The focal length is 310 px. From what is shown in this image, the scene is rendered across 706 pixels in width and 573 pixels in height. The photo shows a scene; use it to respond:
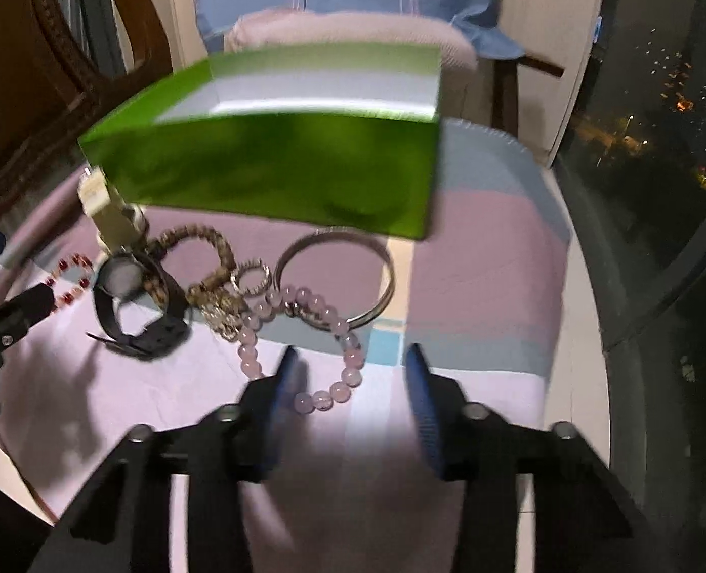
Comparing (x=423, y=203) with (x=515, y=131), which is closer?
(x=423, y=203)

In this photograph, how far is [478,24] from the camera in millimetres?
624

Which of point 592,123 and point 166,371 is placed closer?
point 166,371

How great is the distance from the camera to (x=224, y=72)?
0.291 m

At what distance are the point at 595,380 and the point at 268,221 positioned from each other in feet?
2.506

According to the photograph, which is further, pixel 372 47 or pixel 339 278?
pixel 372 47

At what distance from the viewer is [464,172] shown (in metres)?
0.210

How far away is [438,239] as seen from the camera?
0.573 ft

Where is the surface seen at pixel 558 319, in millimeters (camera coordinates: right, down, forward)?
(127, 21, 161)

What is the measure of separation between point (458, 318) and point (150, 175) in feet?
0.725

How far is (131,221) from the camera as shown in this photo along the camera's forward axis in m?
0.177

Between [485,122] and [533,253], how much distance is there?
3.471ft

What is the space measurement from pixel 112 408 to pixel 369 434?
13.0cm

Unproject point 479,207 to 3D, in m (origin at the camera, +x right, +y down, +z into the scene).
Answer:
(0.083, -0.051, 0.187)

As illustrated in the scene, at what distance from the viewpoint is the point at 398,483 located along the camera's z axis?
0.336 ft

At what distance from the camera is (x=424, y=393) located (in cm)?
9.5

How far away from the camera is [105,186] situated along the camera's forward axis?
0.139 metres

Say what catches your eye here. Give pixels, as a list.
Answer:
- small ring [252, 277]
- metal bangle [337, 275]
- pink bead bracelet [306, 350]
